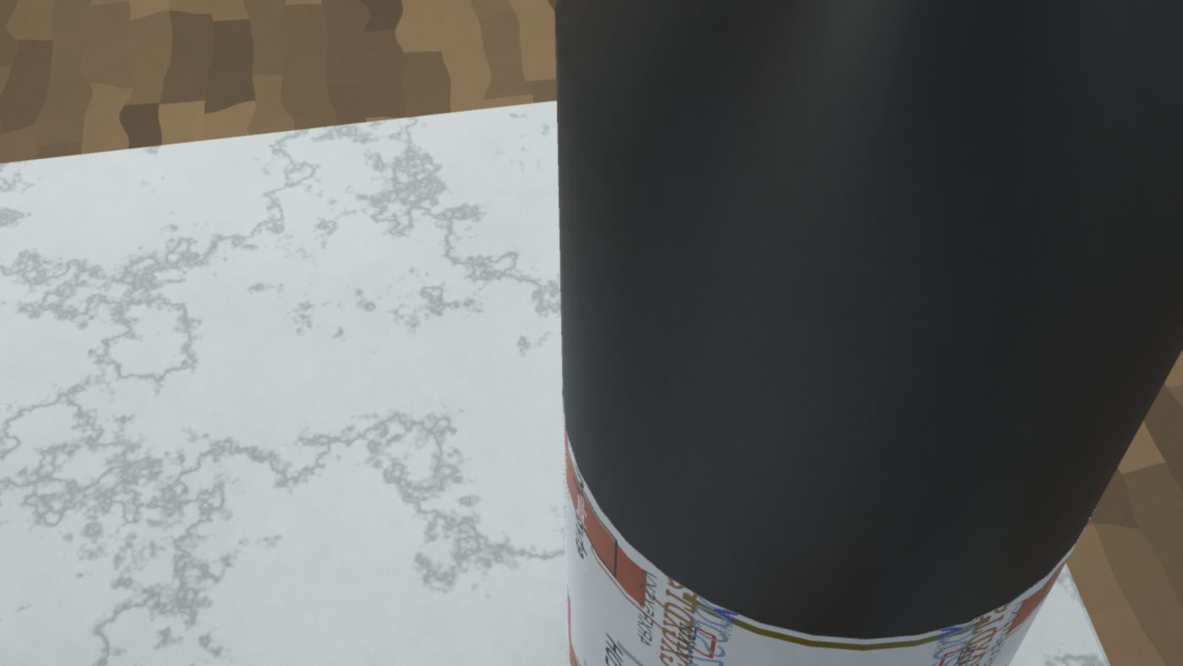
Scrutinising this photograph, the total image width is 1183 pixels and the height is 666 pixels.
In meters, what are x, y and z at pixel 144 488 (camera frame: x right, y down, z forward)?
(-0.128, 0.044, 0.396)

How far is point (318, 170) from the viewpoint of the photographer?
0.476m

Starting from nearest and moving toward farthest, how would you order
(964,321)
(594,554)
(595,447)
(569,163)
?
1. (964,321)
2. (569,163)
3. (595,447)
4. (594,554)

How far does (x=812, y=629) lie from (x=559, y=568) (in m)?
0.188

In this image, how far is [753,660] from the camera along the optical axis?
21.1 centimetres

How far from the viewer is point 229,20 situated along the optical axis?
1.530 metres

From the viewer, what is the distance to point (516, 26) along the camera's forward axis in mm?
1526

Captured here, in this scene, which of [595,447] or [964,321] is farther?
[595,447]

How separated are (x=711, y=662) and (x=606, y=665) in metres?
0.038

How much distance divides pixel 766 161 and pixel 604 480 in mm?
78

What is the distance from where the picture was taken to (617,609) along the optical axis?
230 millimetres

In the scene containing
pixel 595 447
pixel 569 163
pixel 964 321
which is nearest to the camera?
pixel 964 321

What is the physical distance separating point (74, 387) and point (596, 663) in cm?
23.0

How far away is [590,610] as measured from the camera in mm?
245

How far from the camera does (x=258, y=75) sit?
147.4 centimetres

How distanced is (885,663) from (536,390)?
0.223 m

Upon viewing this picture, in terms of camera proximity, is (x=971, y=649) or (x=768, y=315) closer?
(x=768, y=315)

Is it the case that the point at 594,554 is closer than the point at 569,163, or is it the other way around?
the point at 569,163

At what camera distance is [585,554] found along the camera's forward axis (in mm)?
233

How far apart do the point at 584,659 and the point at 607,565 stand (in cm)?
4.9

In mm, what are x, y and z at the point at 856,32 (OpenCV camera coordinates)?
(25, -28, 132)

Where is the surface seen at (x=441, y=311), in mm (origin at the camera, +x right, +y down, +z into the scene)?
(-47, -7, 438)

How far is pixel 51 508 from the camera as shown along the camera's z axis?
0.392 metres
